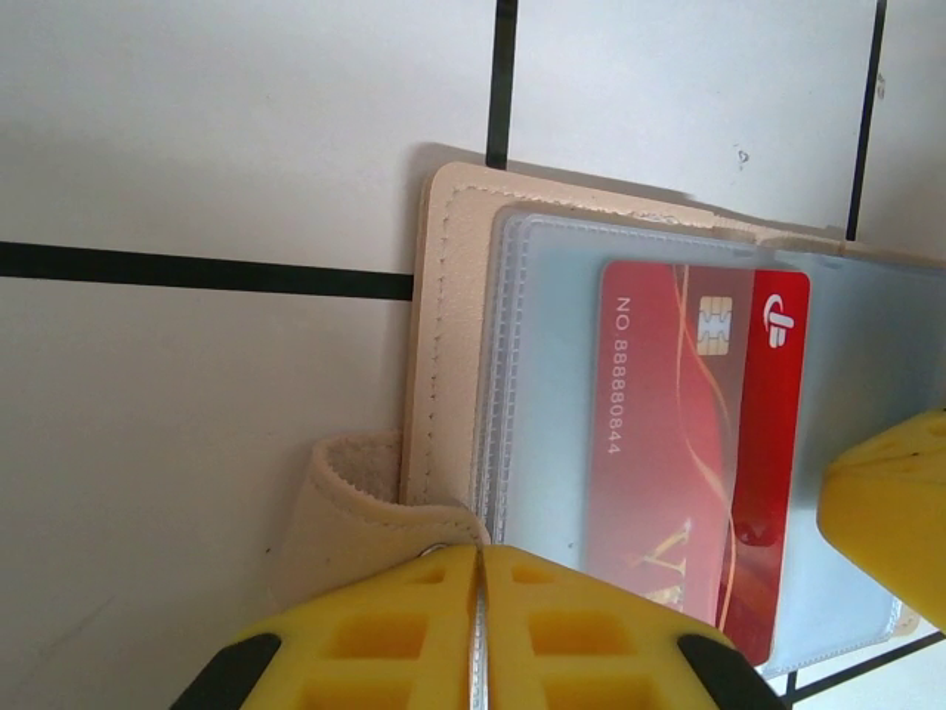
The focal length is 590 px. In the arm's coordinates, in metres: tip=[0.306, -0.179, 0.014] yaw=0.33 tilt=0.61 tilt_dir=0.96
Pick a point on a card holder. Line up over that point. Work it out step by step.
Card holder: pixel (444, 326)
Spot straight below the gripper: (460, 556)
Offset right in the picture ~ -0.003 m
Offset up in the picture ~ 0.039 m
Picture right, in the arm's axes = (cos(yaw), sin(yaw)) = (cos(0.33), sin(0.33)) = (0.946, 0.324)
Picture up, in the arm's axes = (-sin(yaw), cos(yaw)) = (-0.324, 0.946)
Move = offset right * picture right + offset up * picture up = -0.003 * (0.946, 0.324) + 0.039 * (-0.324, 0.946) = (-0.015, 0.036) m
Goal = tip + move = (0.306, -0.179) + (-0.015, 0.036) = (0.291, -0.143) m
Length of the move = sqrt((-0.015)**2 + 0.036**2) = 0.039 m
Already lined up (within 0.02 m)? 0.039 >= 0.02, so no
